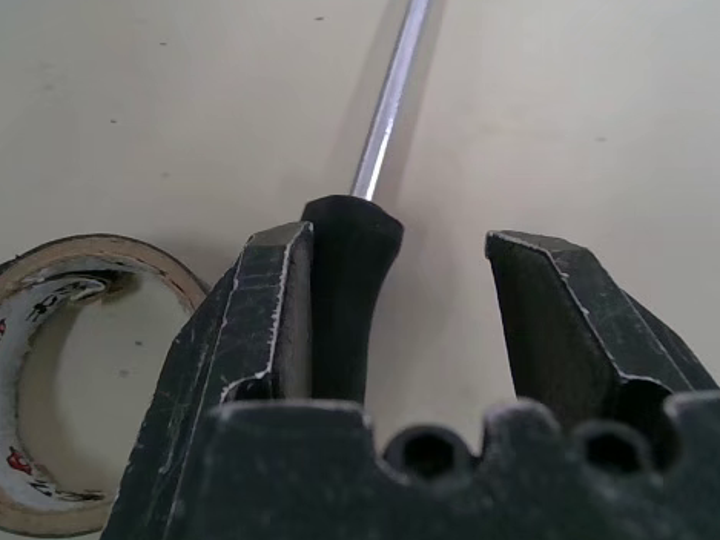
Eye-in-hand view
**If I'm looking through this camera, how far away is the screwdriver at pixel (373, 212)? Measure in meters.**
0.126 meters.

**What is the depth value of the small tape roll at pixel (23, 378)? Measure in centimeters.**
12.2 centimeters.

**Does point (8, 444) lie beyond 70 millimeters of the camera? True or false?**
True.

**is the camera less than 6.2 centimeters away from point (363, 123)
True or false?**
False.

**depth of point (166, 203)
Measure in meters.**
0.131 meters.

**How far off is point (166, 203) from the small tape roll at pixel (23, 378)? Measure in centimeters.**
4.5 centimeters.

